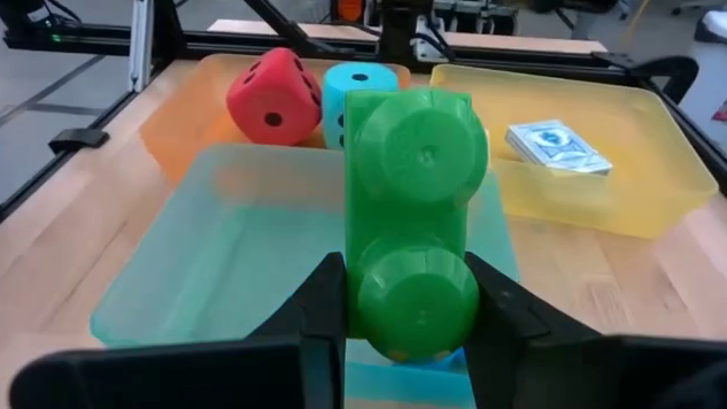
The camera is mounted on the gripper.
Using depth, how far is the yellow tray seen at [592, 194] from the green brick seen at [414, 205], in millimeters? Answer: The distance is about 317 millimeters.
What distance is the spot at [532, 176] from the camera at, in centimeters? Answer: About 33.0 centimeters.
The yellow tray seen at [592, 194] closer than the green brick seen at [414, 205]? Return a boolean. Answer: False
